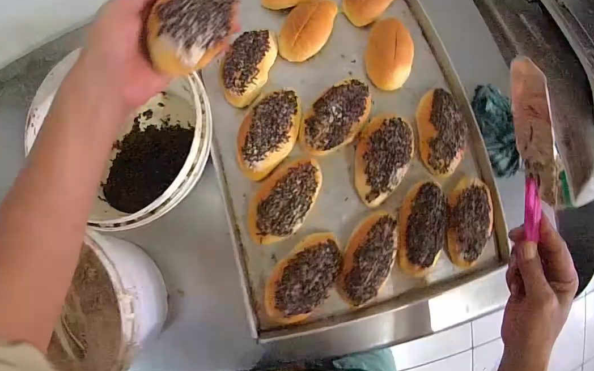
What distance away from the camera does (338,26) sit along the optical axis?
54.4 centimetres

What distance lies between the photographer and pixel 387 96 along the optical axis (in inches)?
20.82

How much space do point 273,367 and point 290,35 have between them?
1.618 ft

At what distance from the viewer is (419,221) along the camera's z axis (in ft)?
1.486

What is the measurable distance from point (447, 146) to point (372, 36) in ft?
0.668

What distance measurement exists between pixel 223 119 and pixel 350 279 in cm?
29.5

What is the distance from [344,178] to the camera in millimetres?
495

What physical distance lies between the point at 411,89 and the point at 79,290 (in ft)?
2.045

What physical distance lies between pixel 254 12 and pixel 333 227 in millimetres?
386

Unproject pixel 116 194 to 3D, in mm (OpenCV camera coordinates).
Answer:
(-271, 11, 478)

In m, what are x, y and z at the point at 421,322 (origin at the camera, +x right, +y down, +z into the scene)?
(0.198, 0.201, 0.479)

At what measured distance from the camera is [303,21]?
501 millimetres

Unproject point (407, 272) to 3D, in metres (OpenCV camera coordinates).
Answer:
(0.156, 0.117, 0.458)

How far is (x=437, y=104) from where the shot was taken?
482 millimetres

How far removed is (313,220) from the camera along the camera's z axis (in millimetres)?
489

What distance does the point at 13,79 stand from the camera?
1.774ft

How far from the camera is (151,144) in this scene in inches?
19.50

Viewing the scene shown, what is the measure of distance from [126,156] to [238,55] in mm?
231
